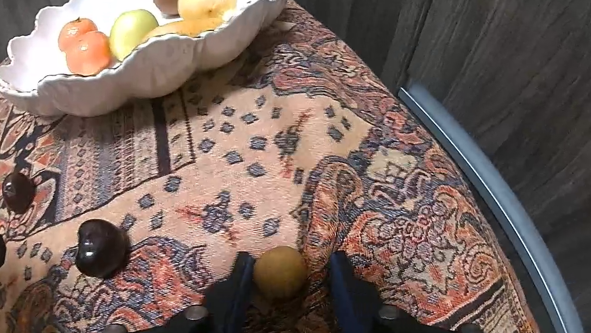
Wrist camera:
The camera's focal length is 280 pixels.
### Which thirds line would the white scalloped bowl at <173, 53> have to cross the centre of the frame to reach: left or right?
right

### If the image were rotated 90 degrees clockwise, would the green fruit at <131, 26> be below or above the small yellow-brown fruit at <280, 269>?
above

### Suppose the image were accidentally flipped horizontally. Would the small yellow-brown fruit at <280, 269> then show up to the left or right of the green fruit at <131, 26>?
left

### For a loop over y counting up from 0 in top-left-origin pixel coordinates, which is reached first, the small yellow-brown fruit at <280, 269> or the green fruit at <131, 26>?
the green fruit

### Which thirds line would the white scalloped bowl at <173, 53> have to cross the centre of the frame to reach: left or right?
right

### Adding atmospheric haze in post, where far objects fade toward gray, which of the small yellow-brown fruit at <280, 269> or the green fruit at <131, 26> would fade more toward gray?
the green fruit

